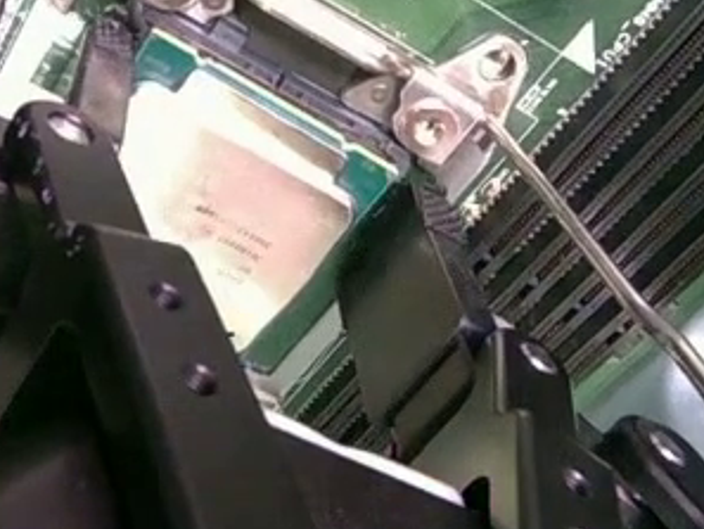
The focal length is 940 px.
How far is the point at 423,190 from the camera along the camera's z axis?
152mm

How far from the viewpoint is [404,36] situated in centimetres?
14.4

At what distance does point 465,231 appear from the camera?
16.6cm

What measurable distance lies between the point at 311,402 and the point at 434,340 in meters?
0.06

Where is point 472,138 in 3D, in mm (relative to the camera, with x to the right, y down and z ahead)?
(19, -20, 153)

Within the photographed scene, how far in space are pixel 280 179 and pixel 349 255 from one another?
2.2cm

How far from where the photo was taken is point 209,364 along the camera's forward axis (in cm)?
8.2

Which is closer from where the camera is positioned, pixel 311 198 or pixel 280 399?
pixel 311 198

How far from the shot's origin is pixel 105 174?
10.4 centimetres

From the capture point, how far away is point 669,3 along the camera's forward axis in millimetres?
147

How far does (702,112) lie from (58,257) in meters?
0.11

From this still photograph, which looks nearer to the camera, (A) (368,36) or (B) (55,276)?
(B) (55,276)

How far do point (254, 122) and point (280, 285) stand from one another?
0.03m

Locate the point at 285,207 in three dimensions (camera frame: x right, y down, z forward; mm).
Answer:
(-11, -9, 151)

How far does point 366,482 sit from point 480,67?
80 mm

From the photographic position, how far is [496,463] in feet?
0.34

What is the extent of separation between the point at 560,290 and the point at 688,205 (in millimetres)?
26

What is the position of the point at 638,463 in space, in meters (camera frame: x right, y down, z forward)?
(0.034, 0.024, 0.123)

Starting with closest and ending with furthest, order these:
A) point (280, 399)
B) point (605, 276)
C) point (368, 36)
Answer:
point (605, 276) < point (368, 36) < point (280, 399)

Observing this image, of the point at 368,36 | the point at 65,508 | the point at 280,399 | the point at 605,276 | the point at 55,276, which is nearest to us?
the point at 65,508

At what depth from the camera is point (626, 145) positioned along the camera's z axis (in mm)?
159

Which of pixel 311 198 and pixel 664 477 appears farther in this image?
pixel 311 198

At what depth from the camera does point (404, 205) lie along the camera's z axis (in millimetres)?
150
